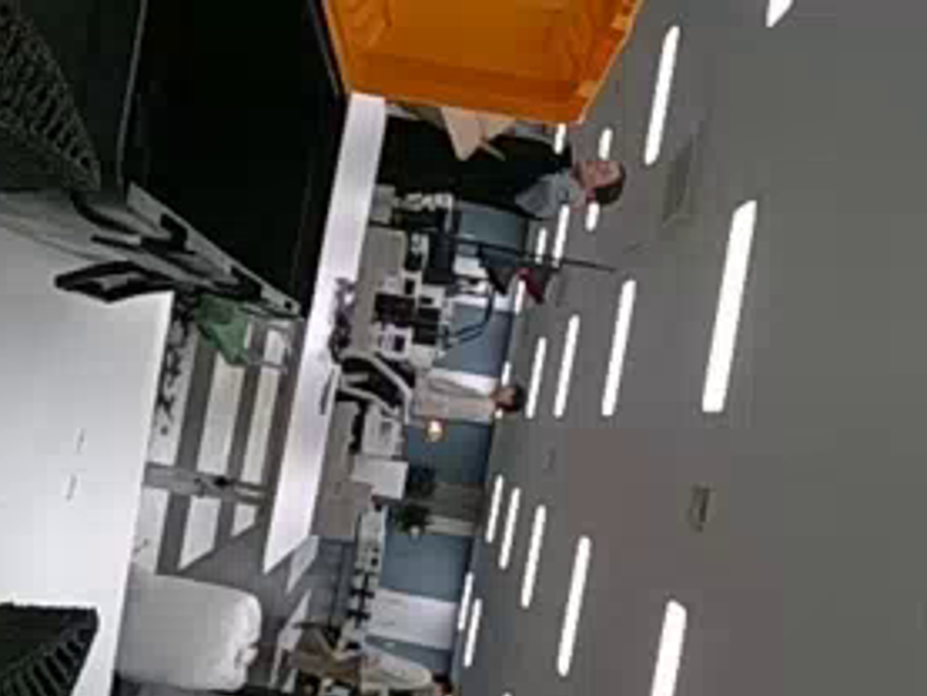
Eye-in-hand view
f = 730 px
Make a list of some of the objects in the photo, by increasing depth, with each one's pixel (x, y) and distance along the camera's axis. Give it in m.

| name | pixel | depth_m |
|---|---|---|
| orange plastic bin | [517, 58] | 0.527 |
| green plastic object | [225, 326] | 2.697 |

